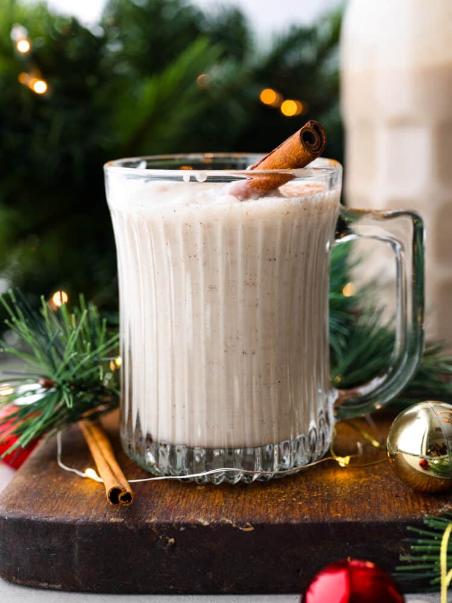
Operator: Could you tell me how far apart the coquito drink near (238, 310) and point (133, 404) really are?
Robot: about 0.058 m
Operator: Guess how far the coquito drink near (238, 310) is from the lens.
Robot: about 0.386 m
Operator: How far off is the mug handle from whoever took this picture?
Robot: about 0.428 m
Operator: Which is farther out, point (40, 344) or point (210, 245)?
Robot: point (40, 344)
